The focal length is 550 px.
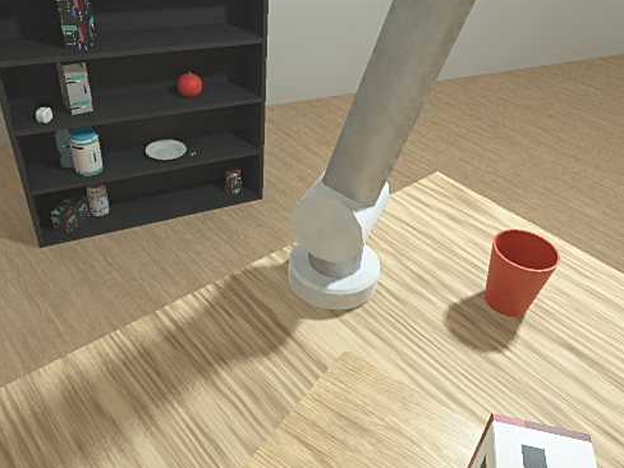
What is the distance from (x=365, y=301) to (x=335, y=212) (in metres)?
0.151

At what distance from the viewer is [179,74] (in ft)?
6.376

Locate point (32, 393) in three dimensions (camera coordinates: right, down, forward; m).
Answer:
(-0.291, 0.166, 0.585)

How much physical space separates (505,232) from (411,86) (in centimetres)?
28.6

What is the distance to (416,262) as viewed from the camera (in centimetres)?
79.6

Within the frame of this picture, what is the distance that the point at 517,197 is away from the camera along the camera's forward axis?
7.807 ft

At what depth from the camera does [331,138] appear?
267.0 cm

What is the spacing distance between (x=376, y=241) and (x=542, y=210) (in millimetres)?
1730

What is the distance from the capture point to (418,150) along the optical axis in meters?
2.646

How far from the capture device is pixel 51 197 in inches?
78.70

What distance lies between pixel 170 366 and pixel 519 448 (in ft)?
1.319

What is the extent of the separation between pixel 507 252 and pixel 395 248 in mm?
159

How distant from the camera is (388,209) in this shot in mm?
897

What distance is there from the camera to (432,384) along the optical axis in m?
0.632

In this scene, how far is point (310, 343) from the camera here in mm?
665

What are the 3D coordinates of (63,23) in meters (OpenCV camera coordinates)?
(-0.712, -0.602, 1.558)

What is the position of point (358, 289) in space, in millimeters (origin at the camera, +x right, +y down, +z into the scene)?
(59, 70, 697)
